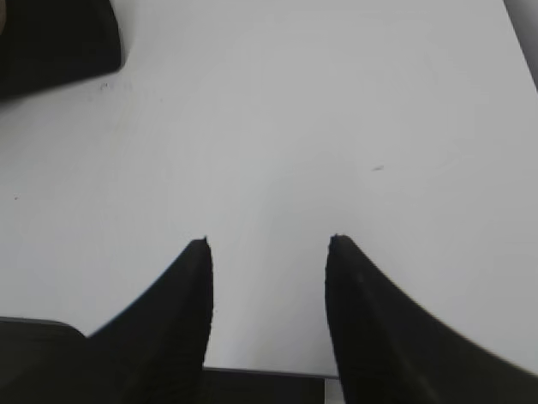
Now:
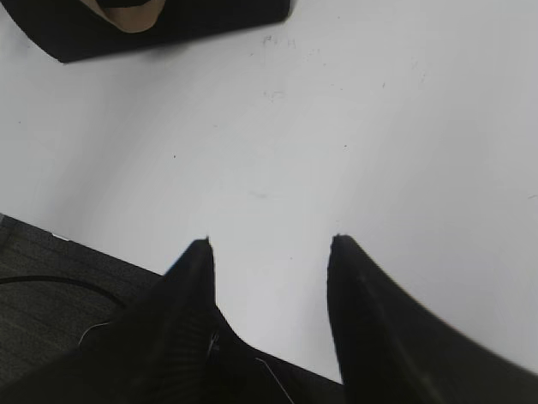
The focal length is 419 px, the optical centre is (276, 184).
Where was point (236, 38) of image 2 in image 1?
[73, 88]
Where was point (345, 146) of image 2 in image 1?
[192, 162]
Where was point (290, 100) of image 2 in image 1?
[134, 133]
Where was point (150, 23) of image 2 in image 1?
out of view
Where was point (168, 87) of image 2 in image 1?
[2, 140]
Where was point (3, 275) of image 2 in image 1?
out of view
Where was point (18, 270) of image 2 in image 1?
out of view
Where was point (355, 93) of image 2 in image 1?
[194, 118]
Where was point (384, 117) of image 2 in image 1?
[222, 133]
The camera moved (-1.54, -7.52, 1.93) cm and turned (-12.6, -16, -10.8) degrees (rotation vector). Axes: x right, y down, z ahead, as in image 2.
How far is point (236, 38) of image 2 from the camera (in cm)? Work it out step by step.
Match in image 1: (73, 88)
Lens distortion: small
With the camera's turn undone = (73, 88) rotated by (12.6, 16, 10.8) degrees = (222, -29)
Disparity in y = -29 − 38 = -67 px
Pixels from centre = -29 − 184 = -213 px
Depth = (focal length × move down − pixels from centre × move ahead) ÷ disparity = (419 × (-7.52) − (-213) × 1.93) ÷ (-67) = (-3150.88 − (-411.09)) ÷ (-67) = -2739.79 ÷ (-67) = 40.9 cm
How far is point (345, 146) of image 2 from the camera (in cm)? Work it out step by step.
Match in image 1: (192, 162)
Lens distortion: small
With the camera's turn undone = (192, 162) rotated by (12.6, 16, 10.8) degrees = (324, 63)
Disparity in y = 63 − 146 = -83 px
Pixels from centre = 63 − 184 = -121 px
Depth = (focal length × move down − pixels from centre × move ahead) ÷ disparity = (419 × (-7.52) − (-121) × 1.93) ÷ (-83) = (-3150.88 − (-233.53)) ÷ (-83) = -2917.35 ÷ (-83) = 35.1 cm
